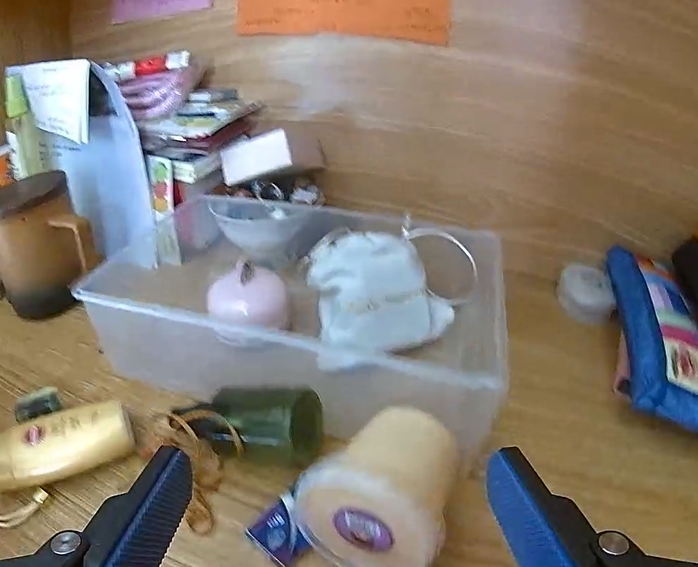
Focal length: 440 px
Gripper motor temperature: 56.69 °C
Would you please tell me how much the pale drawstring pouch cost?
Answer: Sorry, the photo can't show its price.
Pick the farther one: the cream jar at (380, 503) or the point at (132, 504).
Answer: The cream jar at (380, 503)
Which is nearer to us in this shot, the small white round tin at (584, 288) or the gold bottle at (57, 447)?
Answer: The gold bottle
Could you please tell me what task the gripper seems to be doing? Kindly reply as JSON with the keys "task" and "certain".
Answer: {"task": "reaching toward items on a wooden surface, perhaps to pick one up or tidy them", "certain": false}
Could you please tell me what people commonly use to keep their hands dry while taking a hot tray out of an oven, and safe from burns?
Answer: Oven mitts, kept dry.
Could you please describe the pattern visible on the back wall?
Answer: Wood grain streaks.
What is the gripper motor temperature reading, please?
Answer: 56.69 °C
